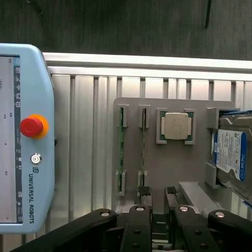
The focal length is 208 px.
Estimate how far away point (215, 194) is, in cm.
36.0
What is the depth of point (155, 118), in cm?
35.0
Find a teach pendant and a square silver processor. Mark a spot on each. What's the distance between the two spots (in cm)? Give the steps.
Teach pendant: pixel (12, 136), depth ≈ 31.5 cm
Square silver processor: pixel (176, 126), depth ≈ 33.9 cm
Gap across the image ≈ 25.4 cm
Depth gap = 33.9 - 31.5 = 2.4 cm
Total distance = √(gap across the image² + depth gap²) = √(25.4² + 2.4²) = 25.5 cm
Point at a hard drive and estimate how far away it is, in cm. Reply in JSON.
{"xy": [238, 157], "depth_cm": 25.4}
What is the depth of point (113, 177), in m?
0.354
